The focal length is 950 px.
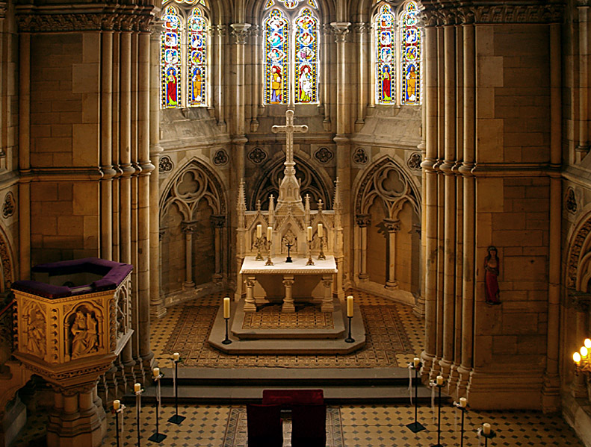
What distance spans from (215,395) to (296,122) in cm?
969

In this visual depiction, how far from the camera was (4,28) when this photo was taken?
16620 millimetres

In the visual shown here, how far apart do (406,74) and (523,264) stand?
8.76 metres

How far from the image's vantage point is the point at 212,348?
20.8 meters

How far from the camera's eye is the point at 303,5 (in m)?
25.5

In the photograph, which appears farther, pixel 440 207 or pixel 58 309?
pixel 440 207

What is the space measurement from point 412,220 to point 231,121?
5.48m

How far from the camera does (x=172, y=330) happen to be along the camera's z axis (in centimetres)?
2223

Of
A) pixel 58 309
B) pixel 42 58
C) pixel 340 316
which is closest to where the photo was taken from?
pixel 58 309

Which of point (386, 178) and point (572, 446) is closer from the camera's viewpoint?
point (572, 446)

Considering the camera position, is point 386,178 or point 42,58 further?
point 386,178

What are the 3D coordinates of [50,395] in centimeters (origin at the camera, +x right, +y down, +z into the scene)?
(-456, 320, 1776)

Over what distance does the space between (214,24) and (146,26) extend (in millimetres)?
6976

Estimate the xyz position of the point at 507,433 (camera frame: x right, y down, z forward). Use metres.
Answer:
(3.71, 3.68, 16.72)

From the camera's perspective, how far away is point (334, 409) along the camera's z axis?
1797cm

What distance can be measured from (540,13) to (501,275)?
4801mm

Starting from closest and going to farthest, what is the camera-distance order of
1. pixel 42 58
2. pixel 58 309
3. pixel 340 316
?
pixel 58 309, pixel 42 58, pixel 340 316

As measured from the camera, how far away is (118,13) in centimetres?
1758

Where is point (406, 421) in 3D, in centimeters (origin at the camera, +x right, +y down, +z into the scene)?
(201, 360, 1737)

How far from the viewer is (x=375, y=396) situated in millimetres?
18298

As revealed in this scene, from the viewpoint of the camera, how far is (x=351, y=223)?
25.5 meters

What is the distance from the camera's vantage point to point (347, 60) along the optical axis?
25.2m

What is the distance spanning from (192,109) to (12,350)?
10.3m
